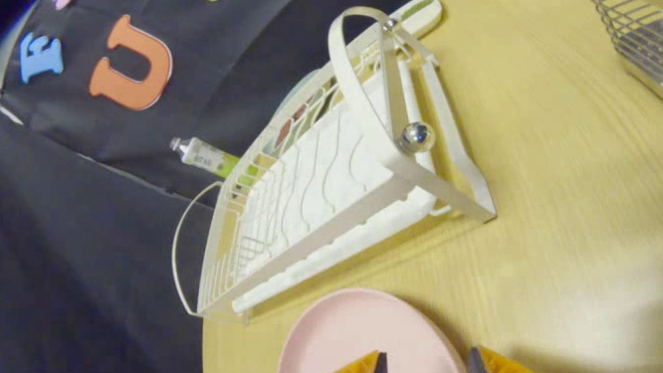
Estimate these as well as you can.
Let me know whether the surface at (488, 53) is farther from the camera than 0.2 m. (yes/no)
Yes.
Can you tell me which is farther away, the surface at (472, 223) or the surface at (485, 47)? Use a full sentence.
Between the surface at (472, 223) and the surface at (485, 47), the object deeper in the scene is the surface at (485, 47).
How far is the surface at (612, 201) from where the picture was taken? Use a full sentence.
From where the picture was taken, the surface at (612, 201) is about 0.120 m away.
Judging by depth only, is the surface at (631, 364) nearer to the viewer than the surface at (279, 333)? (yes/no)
Yes.
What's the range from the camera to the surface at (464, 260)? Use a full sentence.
From the lens, the surface at (464, 260) is about 0.186 m away.
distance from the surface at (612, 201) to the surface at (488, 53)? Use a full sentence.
In the real scene, the surface at (612, 201) and the surface at (488, 53) are separated by 0.243 m, point to point.
